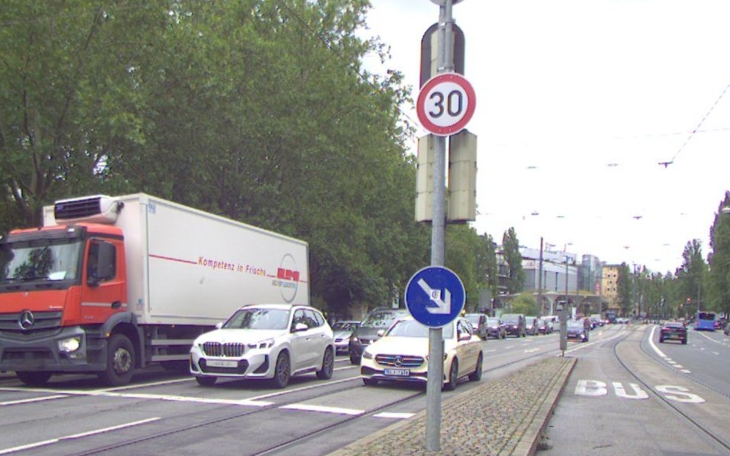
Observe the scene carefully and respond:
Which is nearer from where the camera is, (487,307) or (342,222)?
(487,307)

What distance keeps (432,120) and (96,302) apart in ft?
28.1

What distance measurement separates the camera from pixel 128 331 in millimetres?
14447

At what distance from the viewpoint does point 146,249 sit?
49.8 ft

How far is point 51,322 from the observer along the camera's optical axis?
43.5ft

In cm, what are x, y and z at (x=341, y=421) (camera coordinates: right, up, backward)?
(-29, -230, -924)

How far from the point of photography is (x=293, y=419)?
30.4 ft

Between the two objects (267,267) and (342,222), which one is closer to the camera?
(267,267)

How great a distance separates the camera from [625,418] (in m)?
11.2

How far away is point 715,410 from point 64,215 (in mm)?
12475

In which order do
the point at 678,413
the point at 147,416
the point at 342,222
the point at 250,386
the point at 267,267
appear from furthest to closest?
the point at 342,222
the point at 267,267
the point at 250,386
the point at 678,413
the point at 147,416

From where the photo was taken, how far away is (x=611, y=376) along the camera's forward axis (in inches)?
722

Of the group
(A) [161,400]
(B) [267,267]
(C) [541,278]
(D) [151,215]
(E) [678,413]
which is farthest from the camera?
(B) [267,267]

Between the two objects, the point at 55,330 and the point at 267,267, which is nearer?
the point at 55,330

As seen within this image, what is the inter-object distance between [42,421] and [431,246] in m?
64.1

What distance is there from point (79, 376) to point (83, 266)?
209 centimetres

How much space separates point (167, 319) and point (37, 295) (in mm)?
4311

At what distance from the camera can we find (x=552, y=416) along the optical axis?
11.0 m

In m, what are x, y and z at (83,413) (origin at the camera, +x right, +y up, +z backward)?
(-3.47, -2.18, -8.80)

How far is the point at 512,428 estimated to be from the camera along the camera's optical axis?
350 inches

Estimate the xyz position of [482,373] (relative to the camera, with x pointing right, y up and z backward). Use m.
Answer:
(2.41, -2.94, -16.21)

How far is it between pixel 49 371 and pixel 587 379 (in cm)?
1164

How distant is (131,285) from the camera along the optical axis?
49.5ft
